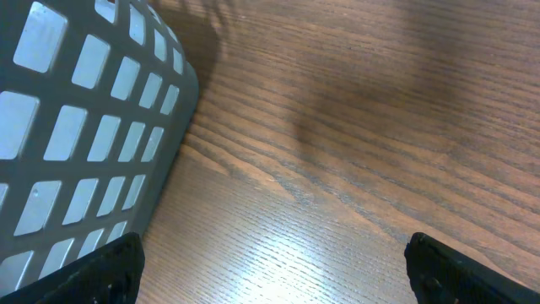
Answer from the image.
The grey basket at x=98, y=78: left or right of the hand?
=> I'm going with left.
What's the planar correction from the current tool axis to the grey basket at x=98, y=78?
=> Go 0.076m to the left and 0.048m up.
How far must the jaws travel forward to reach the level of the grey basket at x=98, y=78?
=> About 0.052m, forward only.
